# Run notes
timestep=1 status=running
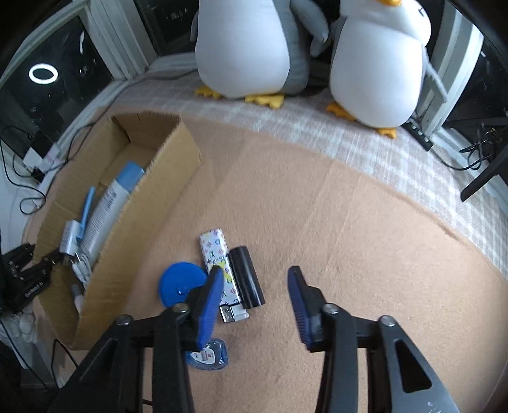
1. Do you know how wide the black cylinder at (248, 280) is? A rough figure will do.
2 cm.
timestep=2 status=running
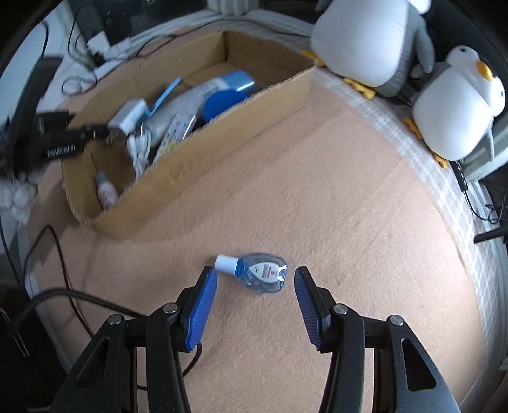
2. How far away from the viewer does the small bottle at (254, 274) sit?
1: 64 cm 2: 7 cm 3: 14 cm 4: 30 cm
3
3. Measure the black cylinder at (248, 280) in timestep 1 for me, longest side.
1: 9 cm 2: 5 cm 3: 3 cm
2
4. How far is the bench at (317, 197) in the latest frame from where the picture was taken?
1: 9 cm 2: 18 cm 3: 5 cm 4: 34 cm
2
